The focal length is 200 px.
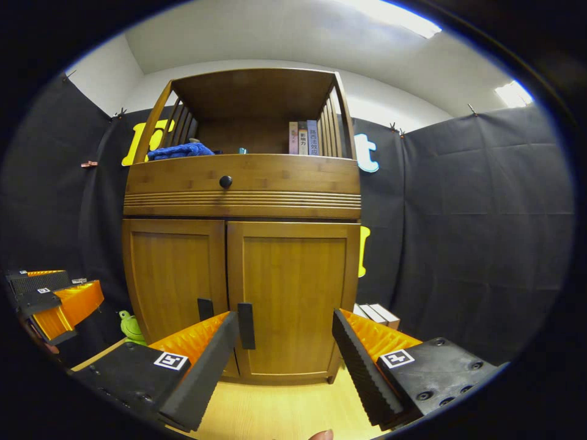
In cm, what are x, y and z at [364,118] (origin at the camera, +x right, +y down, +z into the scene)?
(46.9, -75.0, 106.9)

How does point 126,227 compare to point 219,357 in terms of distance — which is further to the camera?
point 126,227

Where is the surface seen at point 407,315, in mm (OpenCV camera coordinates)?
(685, 627, 892)

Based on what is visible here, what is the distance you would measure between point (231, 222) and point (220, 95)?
58.6 cm

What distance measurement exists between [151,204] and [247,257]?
253mm

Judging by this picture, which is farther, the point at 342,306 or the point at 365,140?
the point at 365,140

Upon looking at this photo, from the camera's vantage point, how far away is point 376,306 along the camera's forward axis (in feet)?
1.94

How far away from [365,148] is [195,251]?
1.04 meters

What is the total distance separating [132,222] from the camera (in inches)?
13.08

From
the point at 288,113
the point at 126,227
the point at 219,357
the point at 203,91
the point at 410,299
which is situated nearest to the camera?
the point at 219,357

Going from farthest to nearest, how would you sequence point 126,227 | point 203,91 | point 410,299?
point 410,299 > point 203,91 > point 126,227

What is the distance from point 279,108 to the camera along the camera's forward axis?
0.69m

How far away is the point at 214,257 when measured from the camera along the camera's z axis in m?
0.36

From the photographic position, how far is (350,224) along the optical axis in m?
0.40

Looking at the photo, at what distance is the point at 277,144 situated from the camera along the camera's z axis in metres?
0.77

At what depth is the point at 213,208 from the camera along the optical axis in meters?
0.37

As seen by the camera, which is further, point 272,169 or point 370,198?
point 370,198

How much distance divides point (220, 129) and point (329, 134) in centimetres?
47.9

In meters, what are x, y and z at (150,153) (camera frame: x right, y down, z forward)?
(-0.382, -0.209, 0.396)

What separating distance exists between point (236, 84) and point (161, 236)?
600 mm

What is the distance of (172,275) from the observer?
34.9 cm

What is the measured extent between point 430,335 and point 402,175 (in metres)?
1.09

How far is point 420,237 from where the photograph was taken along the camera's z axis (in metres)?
0.94
